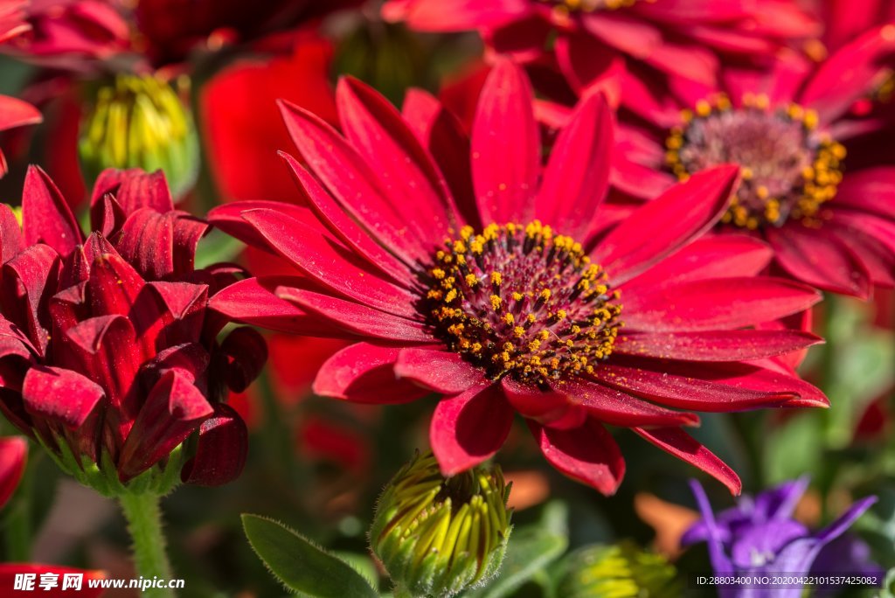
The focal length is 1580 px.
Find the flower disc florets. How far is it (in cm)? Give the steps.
Pixel: (521, 302)
Edge pixels: (427, 272), (616, 333)
Size in pixels = sqrt((616 - 427)**2 + (333 - 272)**2) = 199 px
Actual size ~ 1.9 cm
Depth = focal length * actual size / size in pixels = 1580 * 1.9 / 199 = 15.1 cm
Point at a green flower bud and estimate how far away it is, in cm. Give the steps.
Pixel: (141, 132)
Edge pixels: (88, 110), (198, 157)
Size in pixels = sqrt((198 - 88)**2 + (157 - 110)**2) = 120 px
Actual size ~ 1.3 cm
Depth = focal length * actual size / size in pixels = 1580 * 1.3 / 120 = 17.1 cm
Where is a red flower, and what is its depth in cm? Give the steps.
Pixel: (516, 285)
Edge pixels: (216, 209), (824, 401)
Size in pixels = sqrt((824 - 216)**2 + (401 - 209)**2) = 638 px
Actual size ~ 6.0 cm
Depth = focal length * actual size / size in pixels = 1580 * 6.0 / 638 = 14.9 cm
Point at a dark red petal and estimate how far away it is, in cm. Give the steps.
Pixel: (710, 385)
Edge pixels: (593, 374), (826, 399)
Size in pixels = sqrt((826 - 593)**2 + (399 - 374)**2) = 234 px
Actual size ~ 2.1 cm
Depth = focal length * actual size / size in pixels = 1580 * 2.1 / 234 = 14.2 cm
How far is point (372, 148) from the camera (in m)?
0.149
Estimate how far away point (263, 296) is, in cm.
13.1
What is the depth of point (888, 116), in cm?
17.8
